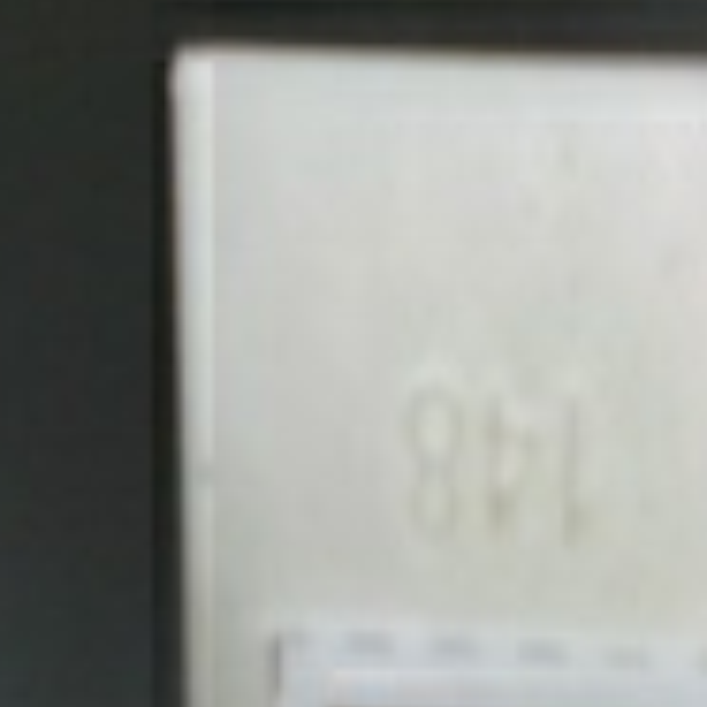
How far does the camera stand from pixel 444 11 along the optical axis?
0.400 ft

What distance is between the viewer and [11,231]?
125mm

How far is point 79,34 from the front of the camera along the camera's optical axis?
0.401 feet

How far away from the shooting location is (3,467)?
12.9cm

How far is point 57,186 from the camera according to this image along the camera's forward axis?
0.124 metres

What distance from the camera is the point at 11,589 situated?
0.429 ft

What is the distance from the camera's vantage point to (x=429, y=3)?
12.1 cm

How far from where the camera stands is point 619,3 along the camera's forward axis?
0.398 feet

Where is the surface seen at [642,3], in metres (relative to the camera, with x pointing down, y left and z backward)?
(-0.020, -0.029, -0.121)

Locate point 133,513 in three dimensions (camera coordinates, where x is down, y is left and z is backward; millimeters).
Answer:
(10, 24, -129)

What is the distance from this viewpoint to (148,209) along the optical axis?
12.5 cm

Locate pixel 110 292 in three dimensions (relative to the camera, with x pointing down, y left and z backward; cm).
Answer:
(-0.4, 2.5, -12.6)
